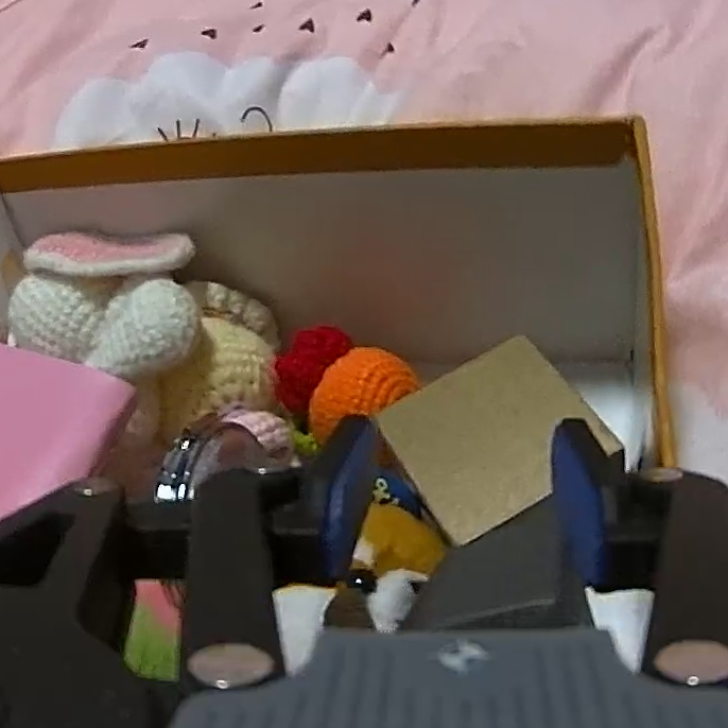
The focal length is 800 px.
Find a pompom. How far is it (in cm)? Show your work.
Location: (298, 368)
Endpoints: (280, 402), (332, 327)
Size in pixels = √((332 − 280)² + (402 − 327)²) = 91 px
True size ≈ 3.3 cm
Depth = focal length × true size ÷ size in pixels = 800 × 3.3 ÷ 91 = 29.0 cm
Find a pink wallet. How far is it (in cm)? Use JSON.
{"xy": [15, 426], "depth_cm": 21.1}
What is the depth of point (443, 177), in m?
0.250
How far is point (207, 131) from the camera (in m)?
0.421
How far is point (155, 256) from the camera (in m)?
0.266
